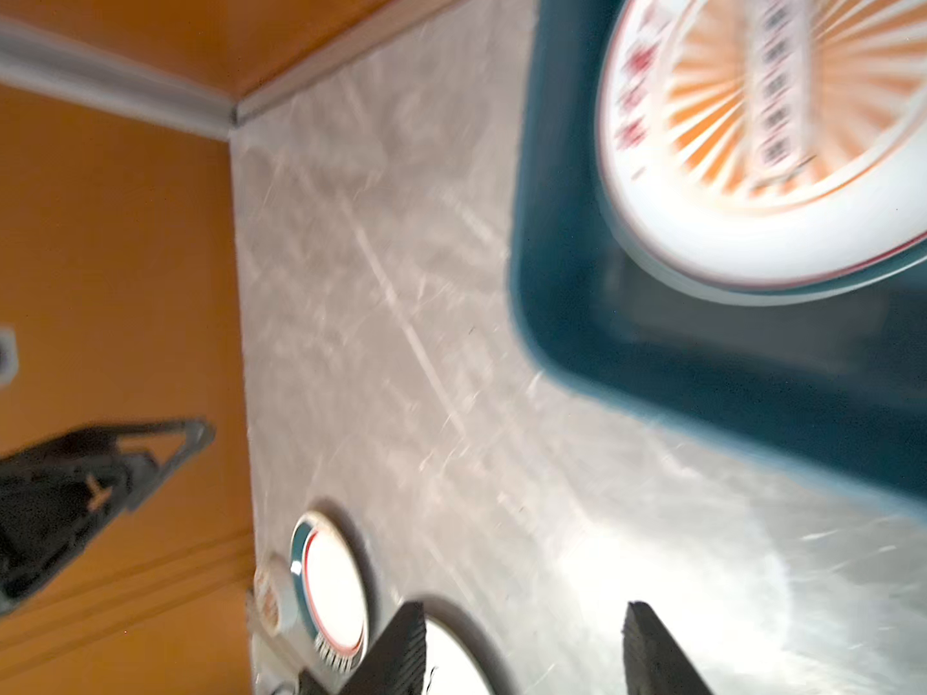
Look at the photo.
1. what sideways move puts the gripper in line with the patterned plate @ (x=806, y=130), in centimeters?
12.0 cm to the right
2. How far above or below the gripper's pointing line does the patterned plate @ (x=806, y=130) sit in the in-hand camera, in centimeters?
9.1 cm up
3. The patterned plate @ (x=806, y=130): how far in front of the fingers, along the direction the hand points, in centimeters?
about 14.0 cm
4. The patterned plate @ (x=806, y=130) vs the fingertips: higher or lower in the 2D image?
higher
